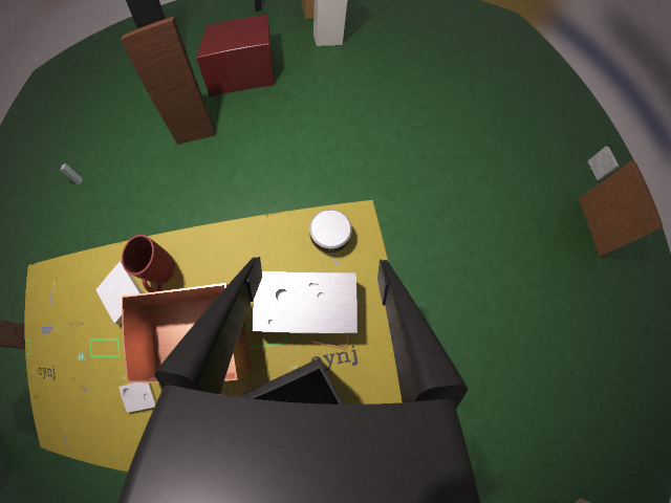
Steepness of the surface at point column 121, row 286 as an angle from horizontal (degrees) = 0
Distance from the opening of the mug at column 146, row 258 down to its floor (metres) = 0.094
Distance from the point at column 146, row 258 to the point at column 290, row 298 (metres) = 0.341
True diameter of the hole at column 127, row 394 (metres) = 0.030
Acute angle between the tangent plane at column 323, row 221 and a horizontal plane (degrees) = 0
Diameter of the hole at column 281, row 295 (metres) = 0.024
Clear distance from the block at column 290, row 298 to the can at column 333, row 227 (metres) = 0.053
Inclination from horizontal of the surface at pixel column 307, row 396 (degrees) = 0
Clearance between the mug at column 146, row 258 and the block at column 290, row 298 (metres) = 0.193
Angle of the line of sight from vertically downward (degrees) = 18
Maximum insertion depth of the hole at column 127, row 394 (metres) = 0.007
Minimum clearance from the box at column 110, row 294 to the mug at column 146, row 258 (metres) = 0.033
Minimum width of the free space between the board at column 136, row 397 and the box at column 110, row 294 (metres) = 0.135
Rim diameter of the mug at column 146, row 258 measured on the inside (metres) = 0.073
